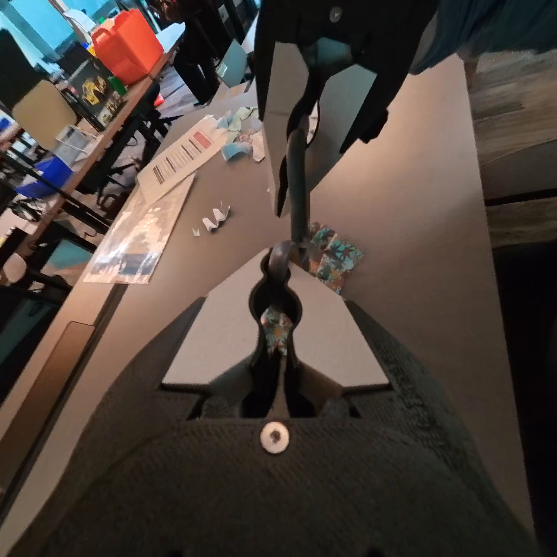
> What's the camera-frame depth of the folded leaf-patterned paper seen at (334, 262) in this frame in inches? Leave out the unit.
12.3
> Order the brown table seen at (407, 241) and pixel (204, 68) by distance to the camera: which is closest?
brown table seen at (407, 241)
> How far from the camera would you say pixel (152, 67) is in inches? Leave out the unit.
74.1
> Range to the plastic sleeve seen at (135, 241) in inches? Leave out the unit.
20.8
